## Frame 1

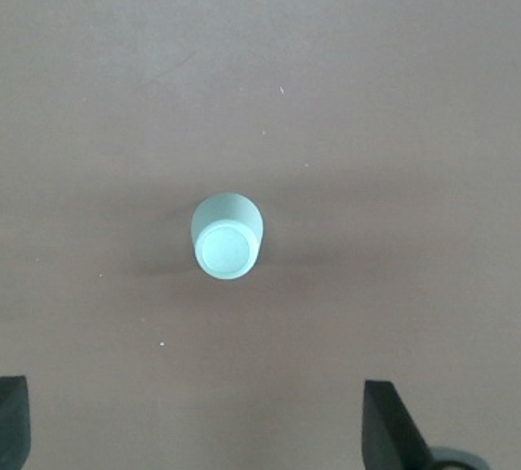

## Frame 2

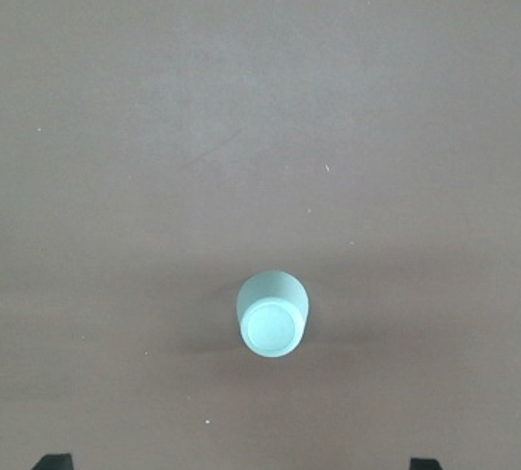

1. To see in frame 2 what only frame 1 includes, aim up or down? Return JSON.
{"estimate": "down"}
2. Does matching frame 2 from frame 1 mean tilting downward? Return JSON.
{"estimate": "no"}
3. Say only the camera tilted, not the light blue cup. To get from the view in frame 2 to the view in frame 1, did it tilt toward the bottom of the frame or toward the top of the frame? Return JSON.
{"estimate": "toward the bottom of the frame"}
